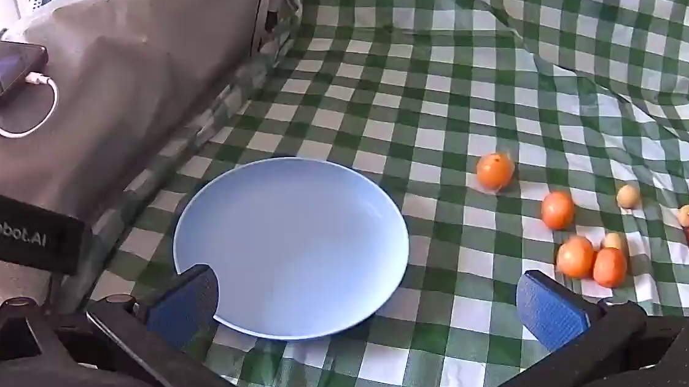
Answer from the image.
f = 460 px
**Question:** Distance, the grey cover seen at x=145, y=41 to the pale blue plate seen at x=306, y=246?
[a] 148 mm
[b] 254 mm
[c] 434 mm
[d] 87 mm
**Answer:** [b]

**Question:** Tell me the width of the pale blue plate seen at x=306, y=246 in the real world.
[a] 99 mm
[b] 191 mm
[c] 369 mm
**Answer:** [b]

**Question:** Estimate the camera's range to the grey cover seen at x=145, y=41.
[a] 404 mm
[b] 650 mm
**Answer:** [a]

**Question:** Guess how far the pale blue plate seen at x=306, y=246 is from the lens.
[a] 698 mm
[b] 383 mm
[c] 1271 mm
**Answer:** [b]

